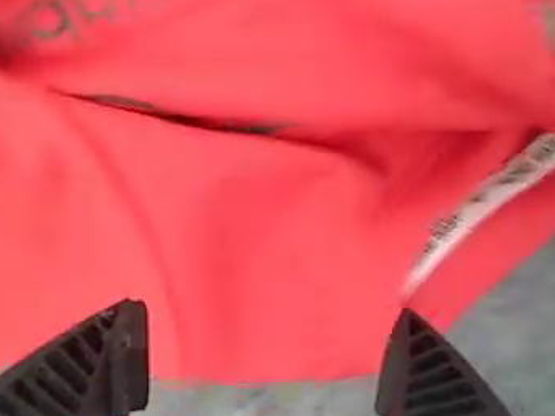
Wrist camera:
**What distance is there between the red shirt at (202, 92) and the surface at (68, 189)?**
Roughly 5.3 cm.

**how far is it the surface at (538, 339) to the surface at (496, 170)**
Roughly 6.4 cm.

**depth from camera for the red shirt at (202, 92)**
Roughly 22.7 cm.

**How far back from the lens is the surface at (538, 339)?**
Roughly 26.8 cm.

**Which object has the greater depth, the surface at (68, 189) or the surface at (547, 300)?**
The surface at (547, 300).

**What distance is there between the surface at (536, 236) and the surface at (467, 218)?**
Roughly 2.5 cm.

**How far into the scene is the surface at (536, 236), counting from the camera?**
Roughly 25.8 cm.

